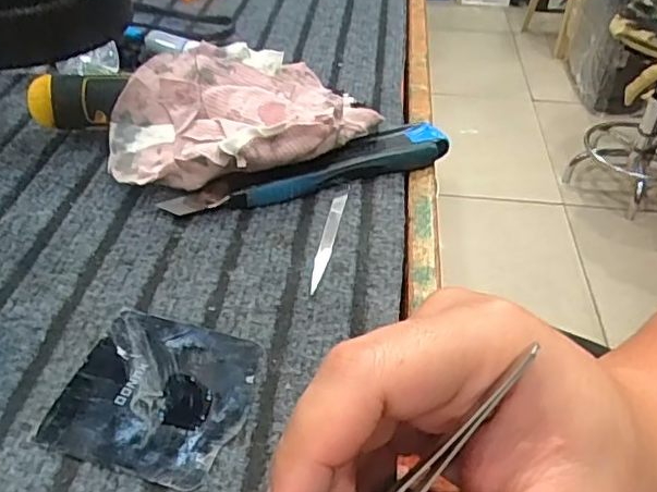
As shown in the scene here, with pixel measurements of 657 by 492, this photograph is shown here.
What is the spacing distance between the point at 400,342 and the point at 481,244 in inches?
57.27

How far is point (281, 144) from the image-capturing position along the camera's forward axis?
356 mm

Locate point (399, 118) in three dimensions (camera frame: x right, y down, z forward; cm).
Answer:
(5.2, -9.4, 46.4)

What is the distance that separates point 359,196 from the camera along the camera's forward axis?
15.19 inches

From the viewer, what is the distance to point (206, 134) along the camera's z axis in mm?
401

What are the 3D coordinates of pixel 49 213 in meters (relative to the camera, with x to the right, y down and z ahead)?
(-0.163, -0.019, 0.365)

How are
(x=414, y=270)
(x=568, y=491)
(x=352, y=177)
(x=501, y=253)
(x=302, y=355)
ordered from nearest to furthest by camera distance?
1. (x=568, y=491)
2. (x=302, y=355)
3. (x=414, y=270)
4. (x=352, y=177)
5. (x=501, y=253)

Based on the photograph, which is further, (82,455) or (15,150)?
(15,150)

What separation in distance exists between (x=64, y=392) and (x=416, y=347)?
0.176 m

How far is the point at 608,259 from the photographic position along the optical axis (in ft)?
5.197

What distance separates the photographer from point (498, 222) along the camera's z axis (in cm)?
166.8

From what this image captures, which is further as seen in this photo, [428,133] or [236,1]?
[236,1]

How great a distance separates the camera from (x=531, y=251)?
5.147 ft

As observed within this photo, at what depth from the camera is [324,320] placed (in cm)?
30.8

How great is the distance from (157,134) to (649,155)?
1.715m

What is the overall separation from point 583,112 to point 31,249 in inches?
85.27

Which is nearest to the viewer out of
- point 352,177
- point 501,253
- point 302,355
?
point 302,355

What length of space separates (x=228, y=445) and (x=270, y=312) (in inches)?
3.00

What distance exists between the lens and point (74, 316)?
0.994 ft

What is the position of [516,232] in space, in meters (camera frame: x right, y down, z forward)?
(0.488, -0.035, 1.635)

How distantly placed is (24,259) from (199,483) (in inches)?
6.68

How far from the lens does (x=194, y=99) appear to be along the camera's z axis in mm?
412

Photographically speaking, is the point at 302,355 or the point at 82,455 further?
the point at 302,355
